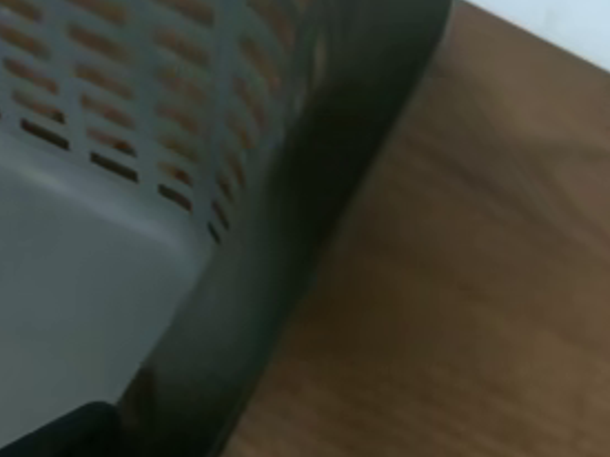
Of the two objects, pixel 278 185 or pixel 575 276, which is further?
pixel 575 276

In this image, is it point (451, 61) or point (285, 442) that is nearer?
point (285, 442)

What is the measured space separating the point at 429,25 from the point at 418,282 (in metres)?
0.291

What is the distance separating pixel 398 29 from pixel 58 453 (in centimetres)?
9.5

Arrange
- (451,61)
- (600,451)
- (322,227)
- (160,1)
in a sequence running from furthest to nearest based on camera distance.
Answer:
(451,61) → (600,451) → (160,1) → (322,227)

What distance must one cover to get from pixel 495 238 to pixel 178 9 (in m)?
0.259

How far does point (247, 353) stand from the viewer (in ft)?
0.377

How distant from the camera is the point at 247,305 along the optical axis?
0.391 feet

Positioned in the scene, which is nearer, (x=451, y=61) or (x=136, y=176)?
(x=136, y=176)

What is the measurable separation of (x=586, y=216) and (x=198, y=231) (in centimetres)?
24.5

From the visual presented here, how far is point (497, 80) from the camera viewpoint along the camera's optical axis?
482mm

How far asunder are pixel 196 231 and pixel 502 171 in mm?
199

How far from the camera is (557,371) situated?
0.409m

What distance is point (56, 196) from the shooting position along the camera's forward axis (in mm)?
390

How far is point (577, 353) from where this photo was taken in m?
0.414

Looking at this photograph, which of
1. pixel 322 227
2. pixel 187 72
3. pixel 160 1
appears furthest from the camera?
pixel 187 72

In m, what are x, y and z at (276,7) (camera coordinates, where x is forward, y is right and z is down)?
(0.216, -0.008, -0.065)

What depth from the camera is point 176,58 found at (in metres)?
0.273

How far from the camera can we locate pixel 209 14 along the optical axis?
242 mm

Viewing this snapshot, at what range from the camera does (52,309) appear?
0.369m

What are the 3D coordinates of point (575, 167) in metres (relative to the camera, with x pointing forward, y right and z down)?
(0.463, 0.182, -0.041)

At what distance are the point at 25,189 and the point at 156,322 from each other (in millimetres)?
94

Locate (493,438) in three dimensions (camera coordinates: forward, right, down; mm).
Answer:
(392, 104, 117)
